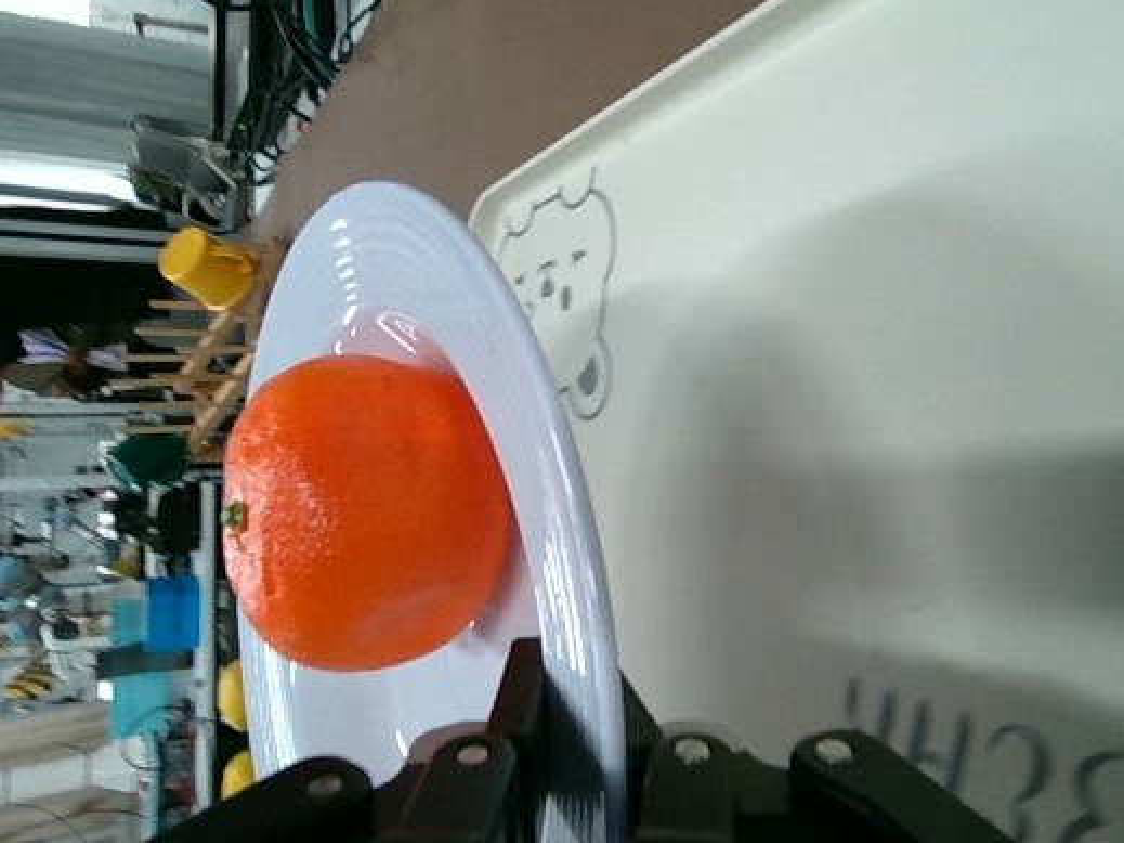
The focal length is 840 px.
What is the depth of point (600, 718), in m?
0.119
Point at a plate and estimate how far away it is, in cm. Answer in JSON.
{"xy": [562, 573], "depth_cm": 12.6}
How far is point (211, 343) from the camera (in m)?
0.990
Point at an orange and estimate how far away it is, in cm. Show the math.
Location: (367, 512)
Opposite edges: (369, 356), (369, 670)
Apparent span = 670 - 356 = 314 px
Physical span ≈ 6.6 cm
Distance from the camera = focal length · physical span / apparent span = 840 · 6.6 / 314 = 17.7 cm
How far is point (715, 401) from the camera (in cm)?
26.6
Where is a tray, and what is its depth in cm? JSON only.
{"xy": [971, 289], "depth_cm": 18.7}
